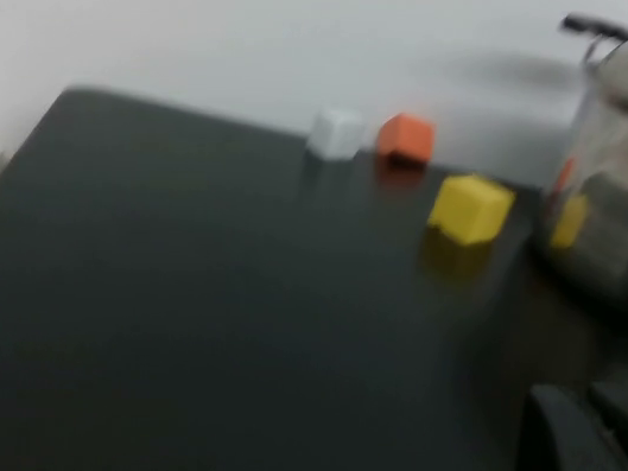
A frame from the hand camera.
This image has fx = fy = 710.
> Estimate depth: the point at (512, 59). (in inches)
I'd say 25.4 inches.
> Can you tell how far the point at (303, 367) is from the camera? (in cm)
31.4 centimetres from the camera.
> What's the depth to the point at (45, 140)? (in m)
It's 0.468 metres away.
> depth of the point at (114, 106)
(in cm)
57.1 centimetres or so.
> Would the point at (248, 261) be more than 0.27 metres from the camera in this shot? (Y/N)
Y
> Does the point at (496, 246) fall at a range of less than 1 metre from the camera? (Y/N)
Y
